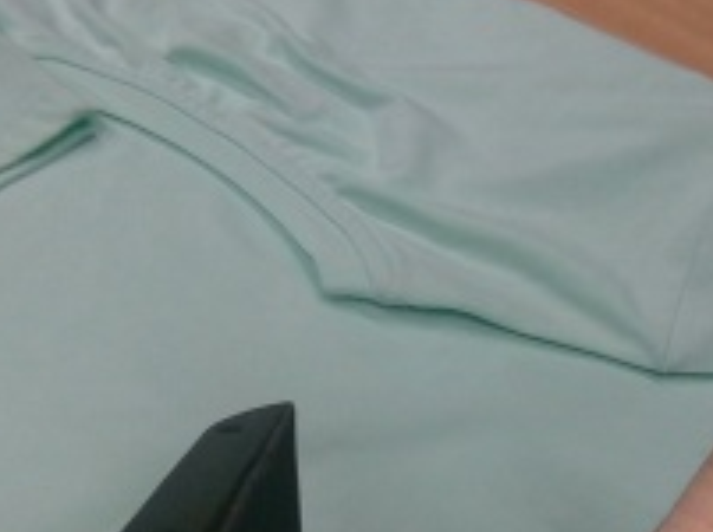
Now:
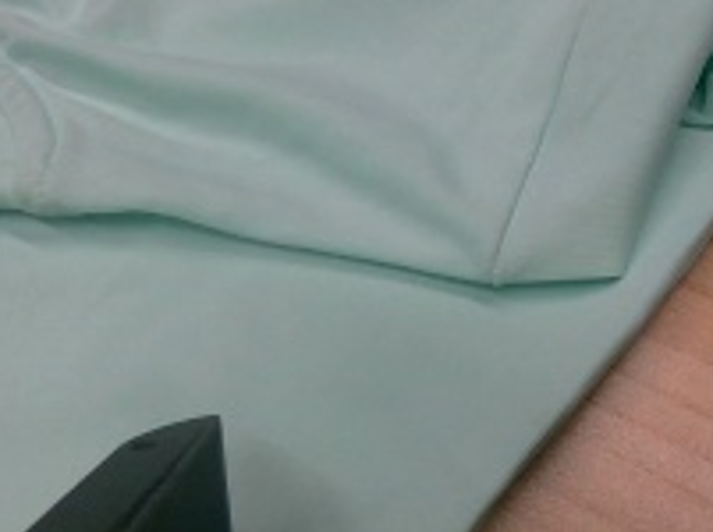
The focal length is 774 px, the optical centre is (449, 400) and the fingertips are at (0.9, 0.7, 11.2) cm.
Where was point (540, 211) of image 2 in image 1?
[688, 330]
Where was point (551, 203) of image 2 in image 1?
[694, 326]
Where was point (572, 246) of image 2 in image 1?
[707, 353]
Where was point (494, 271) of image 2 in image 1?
[664, 364]
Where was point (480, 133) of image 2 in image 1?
[648, 279]
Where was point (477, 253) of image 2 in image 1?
[653, 352]
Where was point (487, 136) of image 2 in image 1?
[652, 282]
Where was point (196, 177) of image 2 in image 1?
[482, 294]
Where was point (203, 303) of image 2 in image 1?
[490, 372]
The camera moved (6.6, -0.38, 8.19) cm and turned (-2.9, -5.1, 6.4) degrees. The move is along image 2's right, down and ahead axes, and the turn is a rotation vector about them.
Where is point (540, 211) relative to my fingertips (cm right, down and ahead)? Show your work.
Same point in image 1: (688, 330)
Lens distortion: small
With the camera's turn undone = (688, 330) rotated by (2.9, 5.1, -6.4) degrees = (756, 256)
Disparity in x = 756 − 540 = 216 px
Pixels from centre = 756 − 449 = 307 px
Depth = (focal length × move right − pixels from centre × move ahead) ÷ disparity = (774 × 6.6 − 307 × 8.19) ÷ 216 = (5108.4 − 2514.33) ÷ 216 = 2594.07 ÷ 216 = 12.0 cm
Right of the camera = (x − centre x) × depth ÷ focal length = (540 − 449) × 12.0 ÷ 774 = 1.4 cm
Down from the camera = (y − centre y) × depth ÷ focal length = (211 − 400) × 12.0 ÷ 774 = -2.9 cm
Offset = (right, down, depth) − fingertips = (1.4, -2.9, 12.0) − (0.9, 0.7, 11.2) = (0.5, -3.6, 0.8) cm
Would closing now pinch that exact spot? no
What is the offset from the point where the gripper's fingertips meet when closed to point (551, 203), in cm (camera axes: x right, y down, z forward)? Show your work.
Same point in image 1: (694, 326)
Lens distortion: small
With the camera's turn undone = (694, 326) rotated by (2.9, 5.1, -6.4) degrees = (762, 251)
Disparity in x = 762 − 551 = 211 px
Pixels from centre = 762 − 449 = 313 px
Depth = (focal length × move right − pixels from centre × move ahead) ÷ disparity = (774 × 6.6 − 313 × 8.19) ÷ 211 = (5108.4 − 2563.47) ÷ 211 = 2544.93 ÷ 211 = 12.1 cm
Right of the camera = (x − centre x) × depth ÷ focal length = (551 − 449) × 12.1 ÷ 774 = 1.6 cm
Down from the camera = (y − centre y) × depth ÷ focal length = (203 − 400) × 12.1 ÷ 774 = -3.1 cm
Offset = (right, down, depth) − fingertips = (1.6, -3.1, 12.1) − (0.9, 0.7, 11.2) = (0.7, -3.8, 0.9) cm
Would closing now pinch that exact spot? no
